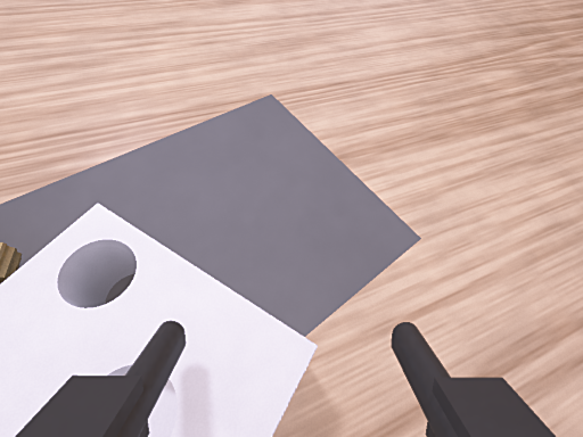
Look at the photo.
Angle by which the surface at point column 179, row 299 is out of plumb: 90 degrees
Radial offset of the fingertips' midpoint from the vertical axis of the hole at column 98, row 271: 10.4 centimetres
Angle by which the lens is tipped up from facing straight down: 31 degrees
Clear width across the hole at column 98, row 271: 3.8 centimetres
